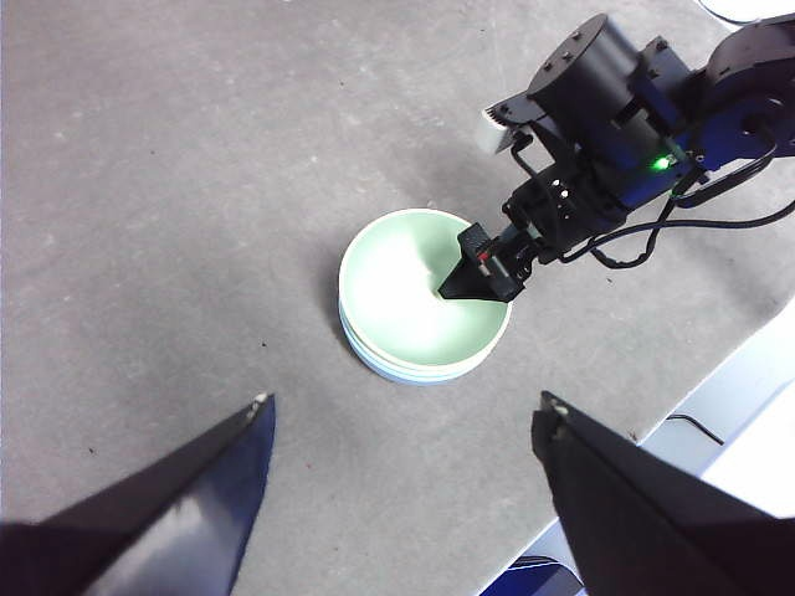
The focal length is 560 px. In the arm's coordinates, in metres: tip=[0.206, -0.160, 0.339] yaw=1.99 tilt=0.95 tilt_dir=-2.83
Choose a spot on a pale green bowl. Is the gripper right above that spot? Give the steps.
Pale green bowl: at (401, 257)
Spot straight below the gripper: below the picture
Offset right in the picture: about 0.035 m
Offset up in the picture: about 0.266 m
Picture right, in the arm's axes = (cos(yaw), sin(yaw)) = (cos(1.99), sin(1.99)) = (-0.407, 0.913)
Picture up, in the arm's axes = (-sin(yaw), cos(yaw)) = (-0.913, -0.407)
Move = offset right * picture right + offset up * picture up = 0.035 * (-0.407, 0.913) + 0.266 * (-0.913, -0.407) = (-0.257, -0.076) m
Target = tip + move = (0.206, -0.160) + (-0.257, -0.076) = (-0.051, -0.236) m
Length of the move = sqrt((-0.257)^2 + (-0.076)^2) = 0.268 m
Lined up (within 0.02 m)? 0.268 >= 0.02, so no
